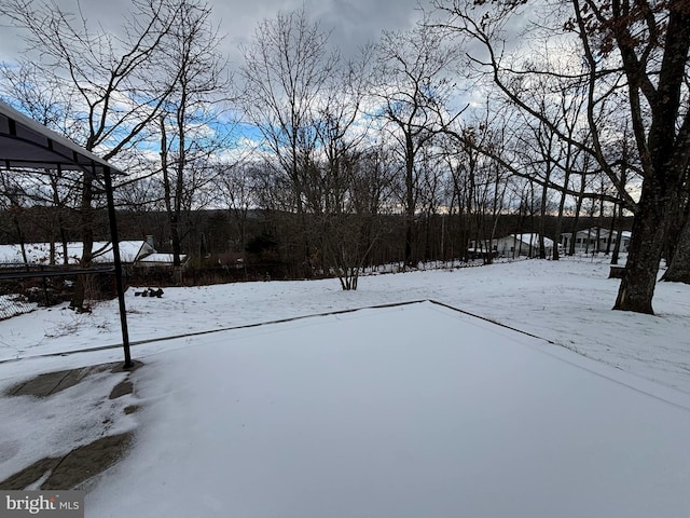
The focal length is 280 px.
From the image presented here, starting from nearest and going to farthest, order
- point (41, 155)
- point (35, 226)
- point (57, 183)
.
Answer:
1. point (41, 155)
2. point (57, 183)
3. point (35, 226)

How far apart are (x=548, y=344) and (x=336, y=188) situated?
6.37 meters

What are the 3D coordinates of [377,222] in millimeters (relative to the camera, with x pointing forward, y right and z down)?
(9016, 1046, -1149)

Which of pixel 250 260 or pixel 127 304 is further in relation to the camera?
pixel 250 260

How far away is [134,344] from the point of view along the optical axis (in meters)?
2.85

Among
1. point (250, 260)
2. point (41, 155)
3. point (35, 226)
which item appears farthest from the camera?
point (250, 260)

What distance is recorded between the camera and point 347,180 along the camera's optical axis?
7996 millimetres

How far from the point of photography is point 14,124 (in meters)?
1.47

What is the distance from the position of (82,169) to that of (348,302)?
5.47m

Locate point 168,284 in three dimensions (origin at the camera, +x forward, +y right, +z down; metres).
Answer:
(12.78, -7.95, 1.14)

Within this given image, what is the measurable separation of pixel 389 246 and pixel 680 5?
2397 cm

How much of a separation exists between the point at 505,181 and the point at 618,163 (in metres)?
16.0

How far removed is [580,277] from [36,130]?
12.7 metres

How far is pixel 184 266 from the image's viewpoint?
1827cm

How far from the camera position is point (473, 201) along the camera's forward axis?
75.4 ft

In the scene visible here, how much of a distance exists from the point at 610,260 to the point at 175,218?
23192mm

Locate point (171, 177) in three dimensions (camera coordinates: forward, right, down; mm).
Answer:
(8445, -5158, -2427)

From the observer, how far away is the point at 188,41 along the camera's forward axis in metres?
6.96

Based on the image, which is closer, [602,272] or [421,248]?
[602,272]

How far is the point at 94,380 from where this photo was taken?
6.59ft

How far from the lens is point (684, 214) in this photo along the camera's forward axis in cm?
1109

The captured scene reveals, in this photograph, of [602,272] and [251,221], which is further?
[251,221]

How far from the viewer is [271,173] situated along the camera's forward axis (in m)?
13.4
